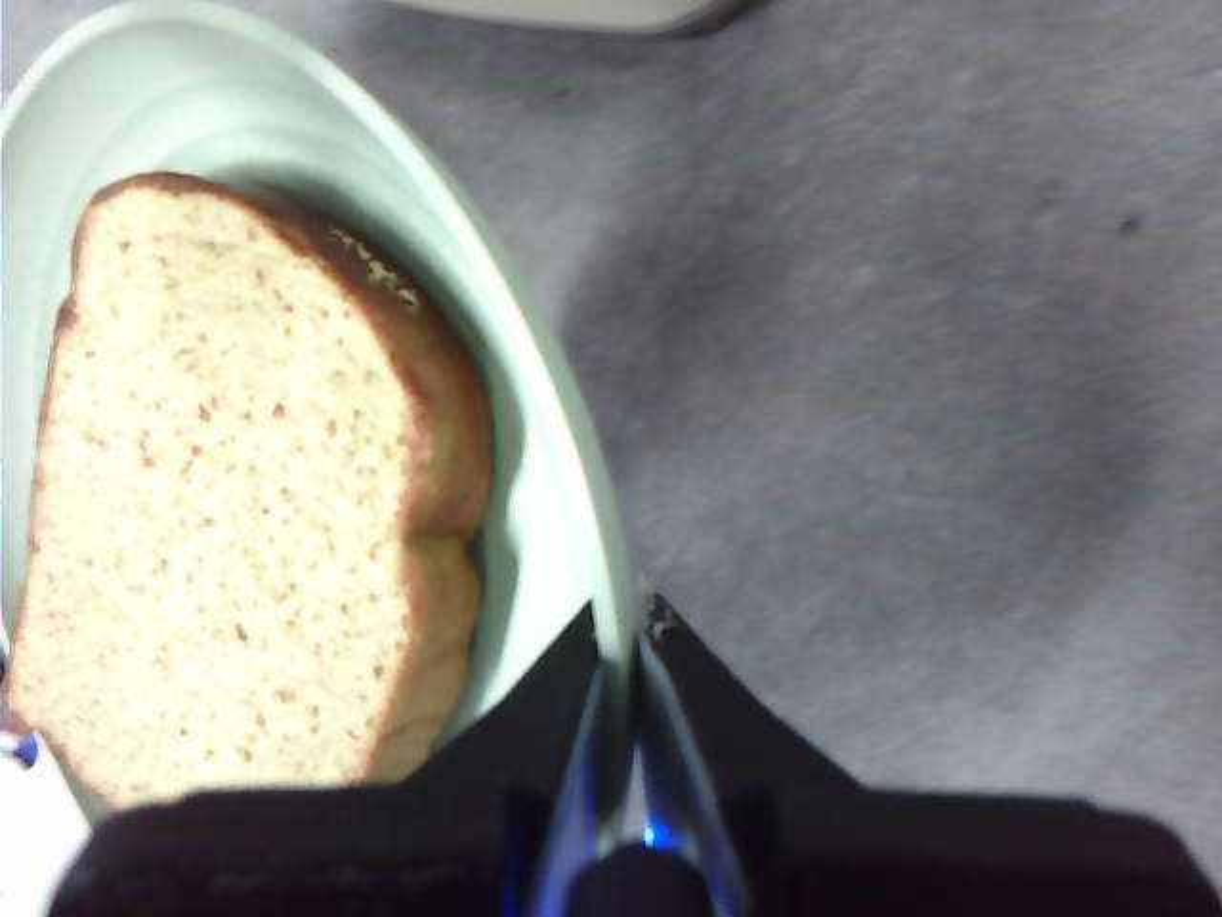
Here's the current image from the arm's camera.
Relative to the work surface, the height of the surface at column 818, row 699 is 0.0 cm.
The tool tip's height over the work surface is 14.6 cm.
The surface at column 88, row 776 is 14.5 cm above the work surface.
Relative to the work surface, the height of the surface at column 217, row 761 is 14.5 cm.
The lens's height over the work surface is 26.6 cm.
